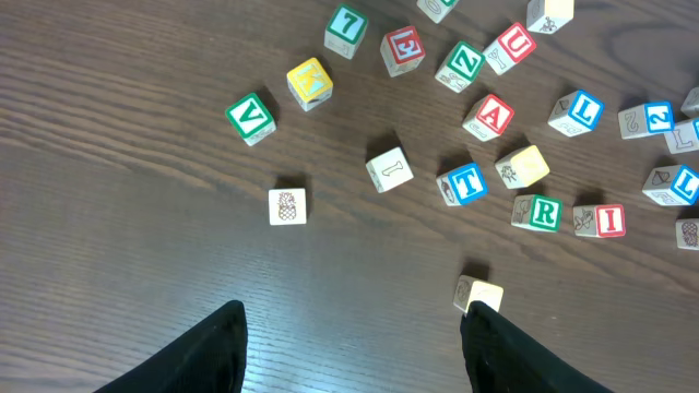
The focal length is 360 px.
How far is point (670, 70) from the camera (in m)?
0.39
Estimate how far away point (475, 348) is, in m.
0.09
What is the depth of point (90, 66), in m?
0.31
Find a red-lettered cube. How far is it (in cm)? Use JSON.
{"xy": [488, 118], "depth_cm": 32.4}
